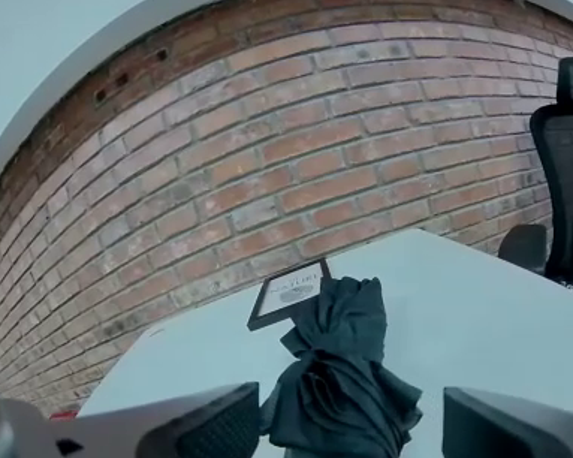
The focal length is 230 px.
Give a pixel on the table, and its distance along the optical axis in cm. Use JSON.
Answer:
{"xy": [513, 333], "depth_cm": 12.3}

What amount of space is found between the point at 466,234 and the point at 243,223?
585 mm

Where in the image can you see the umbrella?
(335, 385)

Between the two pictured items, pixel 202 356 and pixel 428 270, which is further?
pixel 202 356

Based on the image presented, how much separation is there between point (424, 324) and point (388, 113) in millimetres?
476

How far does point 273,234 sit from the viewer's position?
1.753 ft

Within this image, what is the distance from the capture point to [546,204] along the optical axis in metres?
0.450

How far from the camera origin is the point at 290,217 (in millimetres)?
526

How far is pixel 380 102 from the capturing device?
47.2 cm

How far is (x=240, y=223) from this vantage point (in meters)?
0.537

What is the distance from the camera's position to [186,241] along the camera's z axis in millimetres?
552

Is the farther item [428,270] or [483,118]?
[483,118]

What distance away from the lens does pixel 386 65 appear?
45.7 centimetres

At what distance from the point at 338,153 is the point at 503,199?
504mm

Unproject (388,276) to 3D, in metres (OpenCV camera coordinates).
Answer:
(0.162, 0.074, 0.331)

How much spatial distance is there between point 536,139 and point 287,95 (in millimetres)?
662

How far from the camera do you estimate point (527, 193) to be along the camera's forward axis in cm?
45.6

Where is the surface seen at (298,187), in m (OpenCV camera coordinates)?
(0.025, -0.092, 0.515)

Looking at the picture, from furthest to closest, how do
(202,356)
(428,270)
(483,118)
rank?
1. (483,118)
2. (202,356)
3. (428,270)
